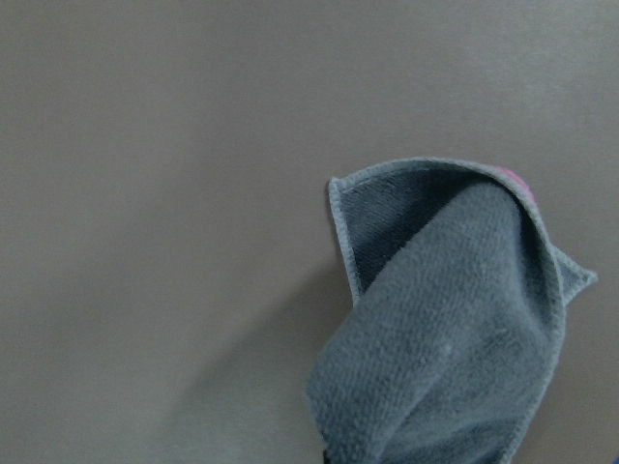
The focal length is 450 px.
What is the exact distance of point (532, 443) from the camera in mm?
224

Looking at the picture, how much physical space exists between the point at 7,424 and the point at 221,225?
13.7 centimetres

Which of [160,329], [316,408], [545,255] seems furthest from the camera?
[160,329]

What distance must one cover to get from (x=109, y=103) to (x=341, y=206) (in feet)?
0.366

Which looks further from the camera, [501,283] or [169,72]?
[169,72]

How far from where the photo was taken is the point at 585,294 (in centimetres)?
21.7

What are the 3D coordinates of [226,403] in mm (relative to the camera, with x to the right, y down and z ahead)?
(-40, 83, 213)

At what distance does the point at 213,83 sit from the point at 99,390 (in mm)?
151

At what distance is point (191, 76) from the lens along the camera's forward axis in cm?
19.6

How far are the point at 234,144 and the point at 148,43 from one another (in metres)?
0.056

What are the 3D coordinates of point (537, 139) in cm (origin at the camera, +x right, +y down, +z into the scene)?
(10.6, -4.2, 20.8)

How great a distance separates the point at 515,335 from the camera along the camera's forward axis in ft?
0.566

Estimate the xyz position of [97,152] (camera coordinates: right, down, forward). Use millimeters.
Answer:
(-94, -35, 197)

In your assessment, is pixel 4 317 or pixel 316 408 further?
pixel 4 317

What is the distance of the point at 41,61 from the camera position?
0.192 meters

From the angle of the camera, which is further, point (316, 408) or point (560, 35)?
point (560, 35)

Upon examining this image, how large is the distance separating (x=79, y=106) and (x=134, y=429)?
5.93 inches

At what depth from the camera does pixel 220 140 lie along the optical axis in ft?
0.656

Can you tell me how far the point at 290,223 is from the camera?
0.206 m

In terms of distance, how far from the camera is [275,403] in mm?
215

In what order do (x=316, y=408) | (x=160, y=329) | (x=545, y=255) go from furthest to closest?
(x=160, y=329), (x=545, y=255), (x=316, y=408)

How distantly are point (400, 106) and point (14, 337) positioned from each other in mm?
205

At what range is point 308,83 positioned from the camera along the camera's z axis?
0.199 m
